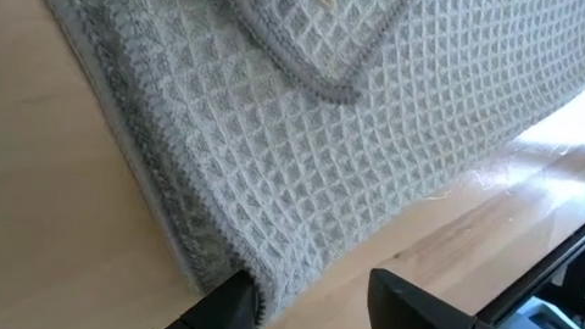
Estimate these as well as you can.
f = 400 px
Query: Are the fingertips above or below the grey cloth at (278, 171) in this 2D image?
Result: Below
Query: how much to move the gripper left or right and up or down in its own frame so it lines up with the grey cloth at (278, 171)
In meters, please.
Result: Left by 0.007 meters and up by 0.028 meters
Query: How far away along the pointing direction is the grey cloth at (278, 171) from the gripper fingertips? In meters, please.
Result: 0.022 meters
